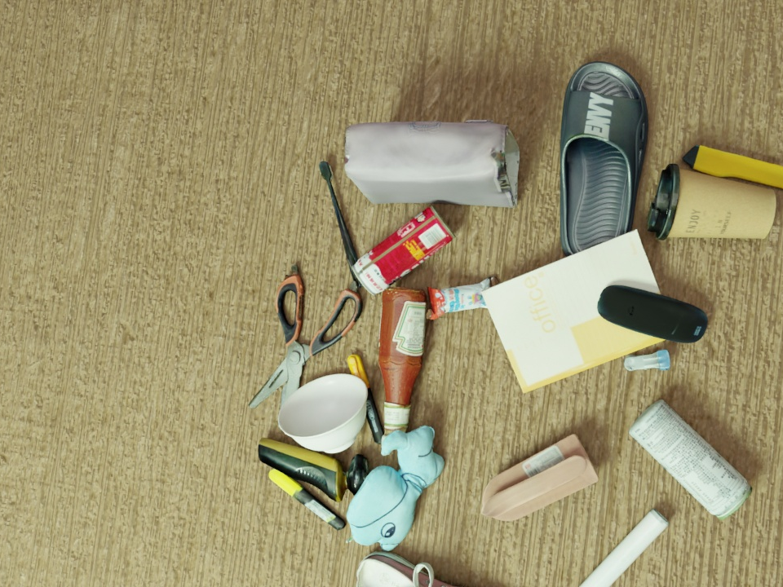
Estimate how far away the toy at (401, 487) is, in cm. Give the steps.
Edge pixels: (426, 425), (364, 545)
True size ≈ 16.9 cm
Size in the image = √((426 − 364)² + (545 − 425)²) = 135 px
Focal length ≈ 750 px
Distance = focal length × true size / size in the image = 750 × 16.9 / 135 = 93.9 cm
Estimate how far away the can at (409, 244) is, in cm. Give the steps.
Edge pixels: (359, 283), (443, 221)
True size ≈ 13.6 cm
Size in the image = √((443 − 359)² + (283 − 221)²) = 104 px
Distance = focal length × true size / size in the image = 750 × 13.6 / 104 = 98.1 cm
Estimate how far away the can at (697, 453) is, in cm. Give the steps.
Edge pixels: (641, 413), (740, 507)
True size ≈ 16.2 cm
Size in the image = √((740 − 641)² + (507 − 413)²) = 137 px
Distance = focal length × true size / size in the image = 750 × 16.2 / 137 = 88.7 cm
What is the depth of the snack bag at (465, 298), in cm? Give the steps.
Edge pixels: (427, 294), (495, 282)
True size ≈ 8.8 cm
Size in the image = √((495 − 427)² + (294 − 282)²) = 69 px
Distance = focal length × true size / size in the image = 750 × 8.8 / 69 = 95.7 cm
